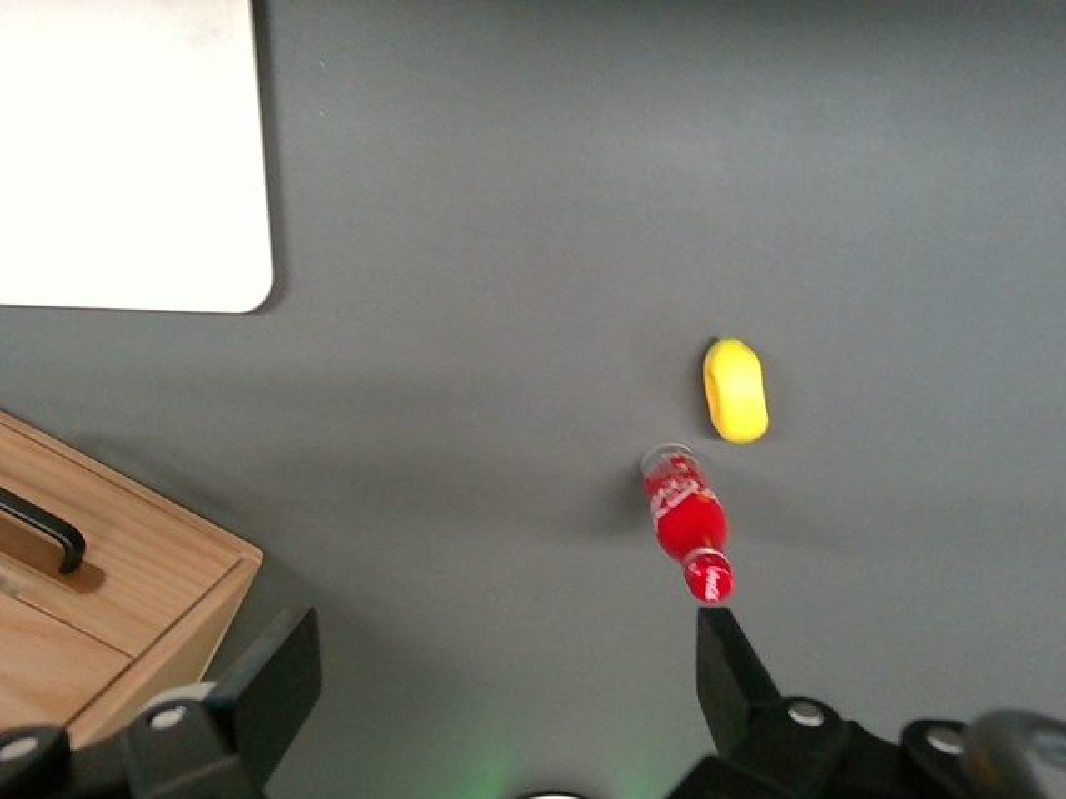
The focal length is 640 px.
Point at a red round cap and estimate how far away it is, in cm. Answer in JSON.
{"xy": [708, 575], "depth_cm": 38.9}
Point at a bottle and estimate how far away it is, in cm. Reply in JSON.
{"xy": [687, 511], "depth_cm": 44.4}
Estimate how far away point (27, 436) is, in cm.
55.9
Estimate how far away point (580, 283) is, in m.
0.522
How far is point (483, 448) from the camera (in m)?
0.564
